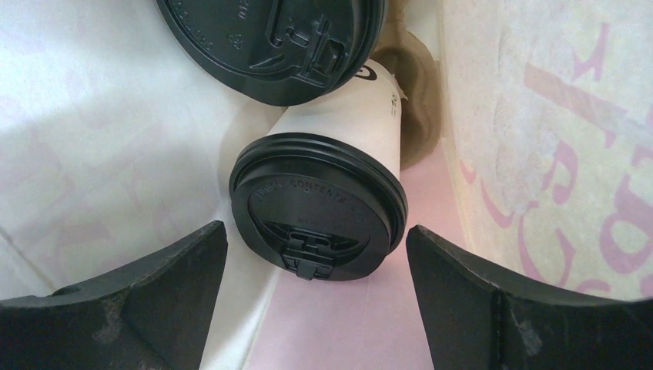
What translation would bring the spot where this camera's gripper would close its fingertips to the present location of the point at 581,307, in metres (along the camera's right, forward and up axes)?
(0.042, -0.099, 0.000)

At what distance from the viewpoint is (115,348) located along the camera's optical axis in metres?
0.07

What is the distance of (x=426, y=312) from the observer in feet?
0.40

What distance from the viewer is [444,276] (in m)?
0.10

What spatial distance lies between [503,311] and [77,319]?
83 millimetres

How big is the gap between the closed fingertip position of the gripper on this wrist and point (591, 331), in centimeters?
10.9

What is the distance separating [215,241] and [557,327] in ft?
0.37

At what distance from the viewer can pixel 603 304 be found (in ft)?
0.15

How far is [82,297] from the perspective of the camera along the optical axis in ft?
0.22

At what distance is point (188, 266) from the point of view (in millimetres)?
106

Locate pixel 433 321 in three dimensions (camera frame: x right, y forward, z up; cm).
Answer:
(3.8, 11.5, -4.6)

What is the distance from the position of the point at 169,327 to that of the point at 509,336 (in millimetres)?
86

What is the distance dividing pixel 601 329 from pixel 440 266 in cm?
5.9

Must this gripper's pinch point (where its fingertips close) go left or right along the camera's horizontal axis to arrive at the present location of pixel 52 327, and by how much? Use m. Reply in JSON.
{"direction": "left", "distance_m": 0.040}

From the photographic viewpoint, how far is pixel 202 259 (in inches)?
4.70

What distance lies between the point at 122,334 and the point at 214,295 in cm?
6.2

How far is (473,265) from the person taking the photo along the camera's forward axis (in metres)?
0.09

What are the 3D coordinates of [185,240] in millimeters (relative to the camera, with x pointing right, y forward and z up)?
(-48, 116, -18)

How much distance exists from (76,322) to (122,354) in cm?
1.9

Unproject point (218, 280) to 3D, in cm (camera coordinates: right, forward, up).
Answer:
(-4.3, 13.8, -3.8)

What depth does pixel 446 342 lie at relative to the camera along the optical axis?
103 millimetres
